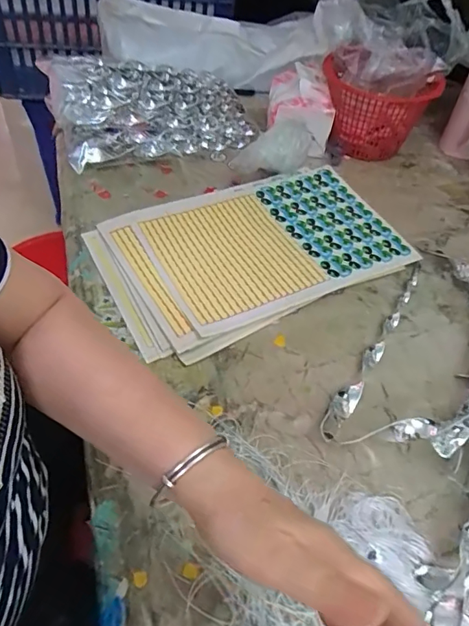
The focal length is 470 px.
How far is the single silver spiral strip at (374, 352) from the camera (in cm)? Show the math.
Endpoints: (418, 273), (325, 423)
Actual span ≈ 20.0 cm
Span in pixels = sqrt((418 - 325)^2 + (423 - 273)^2) = 176 px
Depth = focal length * actual span / span in pixels = 470 * 20.0 / 176 = 53.4 cm
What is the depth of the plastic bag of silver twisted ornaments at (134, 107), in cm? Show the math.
Endpoints: (51, 114), (239, 98)
Actual span ≈ 29.3 cm
Span in pixels = sqrt((239 - 51)^2 + (114 - 98)^2) = 189 px
Depth = focal length * actual span / span in pixels = 470 * 29.3 / 189 = 72.9 cm
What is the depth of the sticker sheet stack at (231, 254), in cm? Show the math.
Endpoints: (121, 316), (369, 204)
Actual span ≈ 35.5 cm
Span in pixels = sqrt((369 - 121)^2 + (316 - 204)^2) = 272 px
Depth = focal length * actual span / span in pixels = 470 * 35.5 / 272 = 61.3 cm
